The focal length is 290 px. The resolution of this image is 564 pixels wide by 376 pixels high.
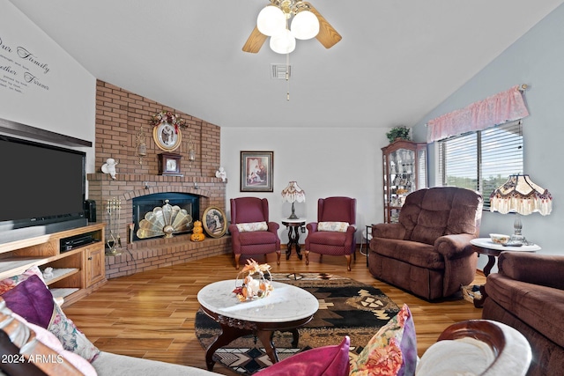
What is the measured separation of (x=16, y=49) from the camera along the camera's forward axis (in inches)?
103

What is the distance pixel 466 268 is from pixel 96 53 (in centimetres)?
463

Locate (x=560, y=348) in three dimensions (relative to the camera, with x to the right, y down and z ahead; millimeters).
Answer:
(1420, 819, 1484)

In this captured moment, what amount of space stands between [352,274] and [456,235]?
1331mm

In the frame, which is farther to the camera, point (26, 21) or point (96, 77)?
point (96, 77)

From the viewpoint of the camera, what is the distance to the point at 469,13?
277 centimetres

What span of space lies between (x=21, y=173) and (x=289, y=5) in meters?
2.57

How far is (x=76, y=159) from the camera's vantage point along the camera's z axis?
10.3 feet

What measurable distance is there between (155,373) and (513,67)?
4.30 metres

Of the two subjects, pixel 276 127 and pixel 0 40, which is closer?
pixel 0 40

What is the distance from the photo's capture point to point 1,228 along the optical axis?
7.37ft

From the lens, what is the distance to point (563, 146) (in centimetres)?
269

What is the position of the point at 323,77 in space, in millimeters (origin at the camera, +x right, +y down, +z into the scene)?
(561, -1489, 3896)

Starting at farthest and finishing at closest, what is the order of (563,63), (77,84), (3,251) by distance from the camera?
(77,84) > (563,63) > (3,251)

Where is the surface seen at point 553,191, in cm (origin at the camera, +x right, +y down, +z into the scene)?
(262, 3, 280)

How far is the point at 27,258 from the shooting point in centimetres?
253

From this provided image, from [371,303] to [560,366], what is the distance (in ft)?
4.89

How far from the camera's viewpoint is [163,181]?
4.43m

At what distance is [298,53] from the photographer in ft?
11.1

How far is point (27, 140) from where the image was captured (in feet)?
8.55

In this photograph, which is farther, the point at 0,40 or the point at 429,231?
the point at 429,231

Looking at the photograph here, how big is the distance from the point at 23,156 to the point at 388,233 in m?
3.91

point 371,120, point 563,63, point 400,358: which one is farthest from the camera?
point 371,120
